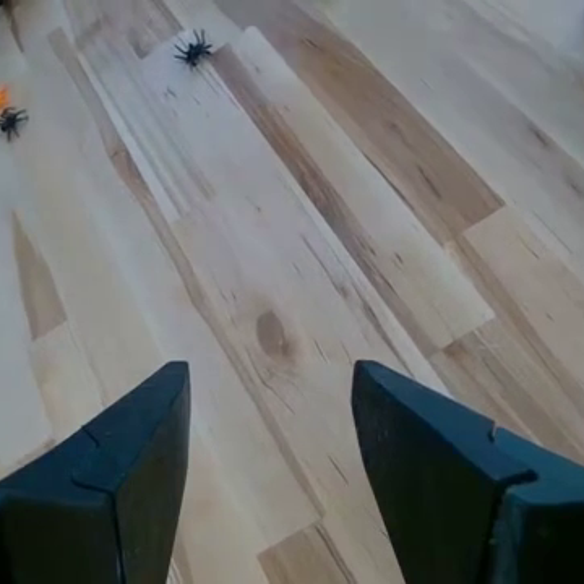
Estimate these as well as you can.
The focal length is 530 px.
Q: Checking alignment with the black spider near (195, 49): does the arm go left or right? Reply in plain English.
A: My answer: left.
Q: What forward distance along the gripper's axis separates the fingertips from the black spider near (195, 49)? Roughly is fine. Reply in plain English.
A: 360 millimeters or so.
Q: Up or down, in the image from the gripper's camera, to point the fingers at the black spider near (195, 49)? Reply in plain English.
A: I'd say up.
